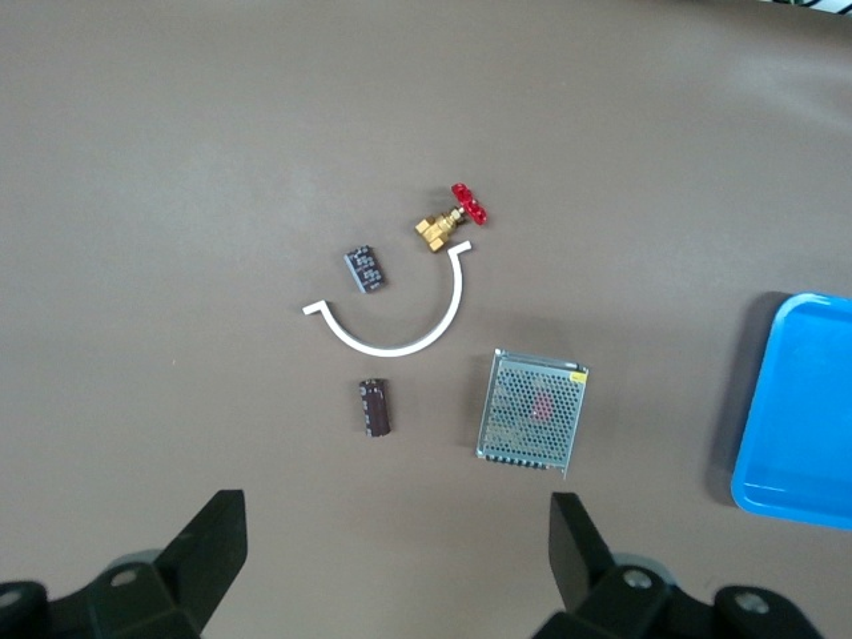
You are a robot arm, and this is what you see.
Relative to where the hand is now, is the dark brown capacitor at 374,402 left or right? Answer: Left, that's it.
Say whether the arm needs to shift left or right to align with the perforated metal box at 534,400. Answer: Right!
Across and up/down, how far is the white curved bracket at 427,340 from where the TCP is pointing? Answer in millimetres. Answer: Jog 7 millimeters right and 9 millimeters up.
how far forward must the claw go to be level with the white curved bracket at 427,340
Answer in millimetres. Answer: About 413 millimeters along the axis.
